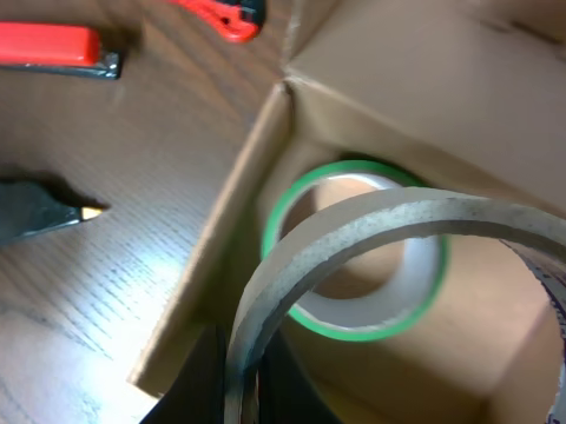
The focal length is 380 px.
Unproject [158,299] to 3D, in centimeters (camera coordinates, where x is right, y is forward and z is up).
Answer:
(-8.2, 24.6, -5.8)

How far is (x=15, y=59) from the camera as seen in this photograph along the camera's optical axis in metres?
0.21

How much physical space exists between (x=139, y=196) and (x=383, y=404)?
0.666 feet

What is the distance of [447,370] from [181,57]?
0.835ft

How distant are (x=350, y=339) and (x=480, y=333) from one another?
9.6 cm

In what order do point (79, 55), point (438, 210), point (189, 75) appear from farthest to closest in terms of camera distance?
point (189, 75) → point (79, 55) → point (438, 210)

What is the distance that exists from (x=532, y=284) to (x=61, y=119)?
310mm

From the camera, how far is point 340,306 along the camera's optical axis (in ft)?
0.72

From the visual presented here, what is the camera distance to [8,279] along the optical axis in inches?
9.77

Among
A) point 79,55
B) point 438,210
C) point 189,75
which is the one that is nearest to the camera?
point 438,210

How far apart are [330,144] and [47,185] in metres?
0.19

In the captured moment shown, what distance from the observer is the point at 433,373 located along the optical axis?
0.24 meters

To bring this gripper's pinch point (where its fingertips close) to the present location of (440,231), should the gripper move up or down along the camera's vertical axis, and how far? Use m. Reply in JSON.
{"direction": "up", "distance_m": 0.031}

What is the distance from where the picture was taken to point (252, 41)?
23.4 cm

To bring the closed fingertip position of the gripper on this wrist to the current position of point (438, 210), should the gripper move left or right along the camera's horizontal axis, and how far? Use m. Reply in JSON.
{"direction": "right", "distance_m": 0.036}

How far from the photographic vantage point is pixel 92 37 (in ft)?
0.65

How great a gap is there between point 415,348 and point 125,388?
7.51 inches

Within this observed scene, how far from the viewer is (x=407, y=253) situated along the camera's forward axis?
0.22m

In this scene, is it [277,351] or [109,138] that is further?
[109,138]

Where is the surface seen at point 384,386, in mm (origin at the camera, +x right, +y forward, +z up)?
(63, 243, -109)

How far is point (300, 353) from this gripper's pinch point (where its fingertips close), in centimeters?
16.0

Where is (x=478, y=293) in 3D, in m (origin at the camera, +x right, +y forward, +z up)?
(0.116, 0.238, -0.049)

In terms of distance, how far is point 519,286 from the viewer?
0.24 meters

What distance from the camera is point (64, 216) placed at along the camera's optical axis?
0.758ft

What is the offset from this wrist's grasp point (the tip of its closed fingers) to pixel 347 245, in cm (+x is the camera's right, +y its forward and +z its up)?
(2.0, -2.3, 2.8)

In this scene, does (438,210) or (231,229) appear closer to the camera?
(438,210)
